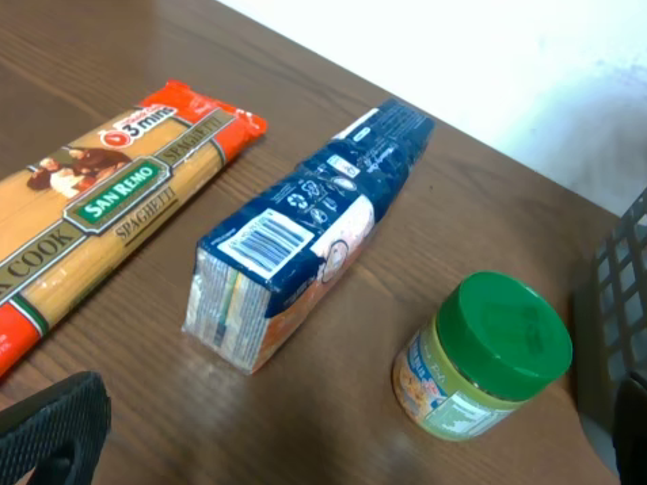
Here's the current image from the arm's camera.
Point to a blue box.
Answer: (x=303, y=236)
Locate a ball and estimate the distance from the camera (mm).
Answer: I can't answer that: there isn't a ball in the photo.
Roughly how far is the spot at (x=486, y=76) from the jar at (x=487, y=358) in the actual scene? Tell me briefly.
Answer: From the spot at (x=486, y=76) to the jar at (x=487, y=358) it is 430 millimetres.
